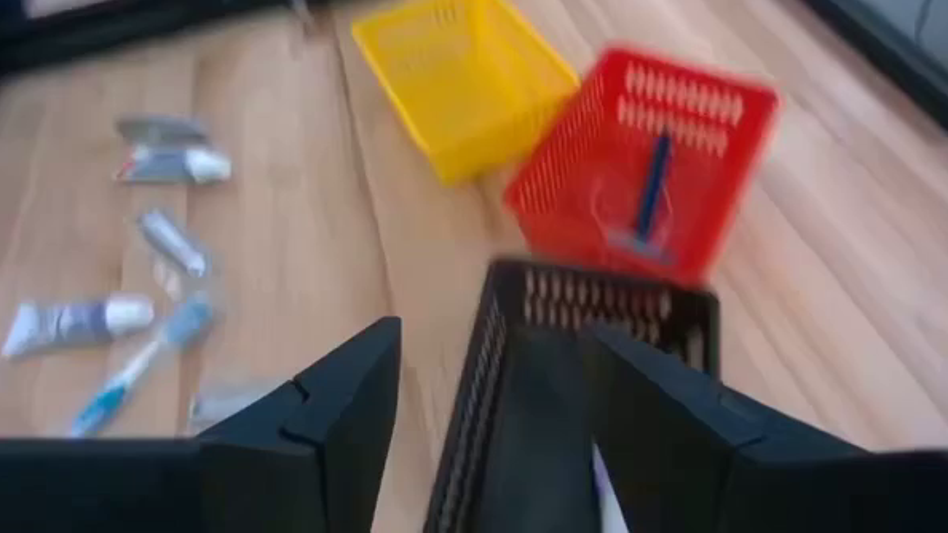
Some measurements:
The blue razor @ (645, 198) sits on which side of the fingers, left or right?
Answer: right
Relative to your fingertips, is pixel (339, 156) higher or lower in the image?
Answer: Higher.
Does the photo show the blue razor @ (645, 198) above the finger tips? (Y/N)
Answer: Y.
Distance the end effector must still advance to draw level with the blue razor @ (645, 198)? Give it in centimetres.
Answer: 23.0
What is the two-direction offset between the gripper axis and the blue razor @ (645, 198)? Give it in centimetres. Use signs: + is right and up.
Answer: 11.5, -3.2
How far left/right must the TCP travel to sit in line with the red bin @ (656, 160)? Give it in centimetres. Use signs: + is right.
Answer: 12.8
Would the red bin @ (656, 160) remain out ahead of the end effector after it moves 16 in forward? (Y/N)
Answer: N.
